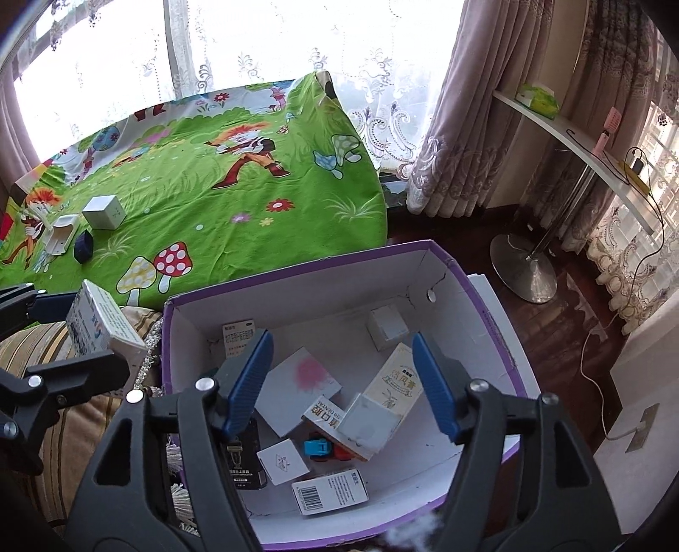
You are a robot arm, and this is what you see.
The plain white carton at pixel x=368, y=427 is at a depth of 19 centimeters.
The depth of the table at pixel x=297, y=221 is 30 centimeters.
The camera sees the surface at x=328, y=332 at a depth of 33 centimeters.
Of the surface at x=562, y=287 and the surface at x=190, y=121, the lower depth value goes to the surface at x=190, y=121.
